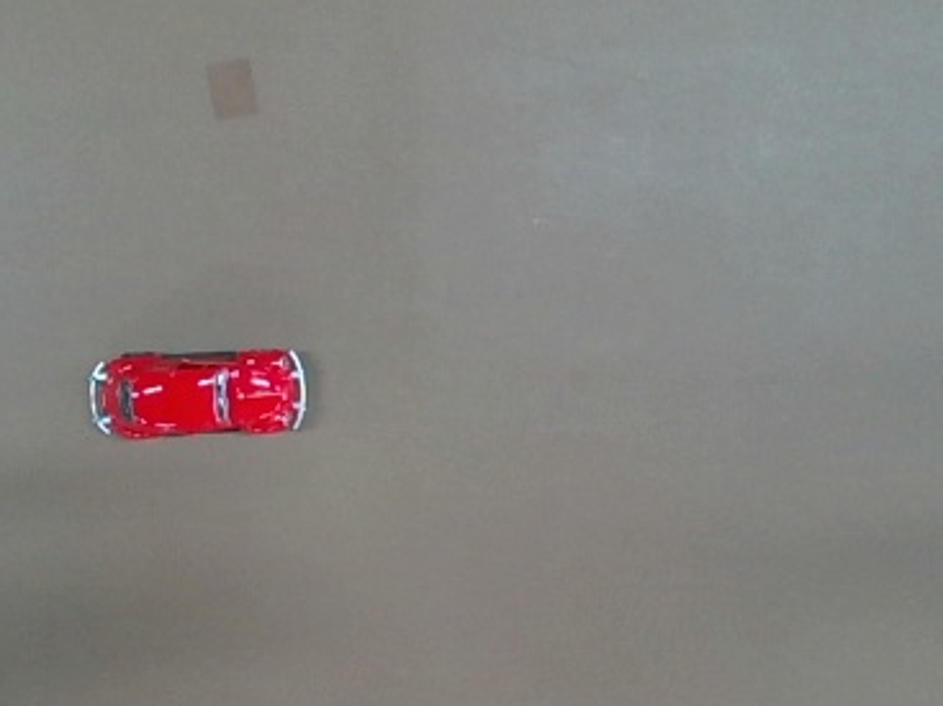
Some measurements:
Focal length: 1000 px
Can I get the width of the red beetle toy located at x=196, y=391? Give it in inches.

~1.6 inches

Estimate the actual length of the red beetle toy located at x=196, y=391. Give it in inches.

~4.6 inches

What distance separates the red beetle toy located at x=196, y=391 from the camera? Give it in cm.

~52.4 centimetres

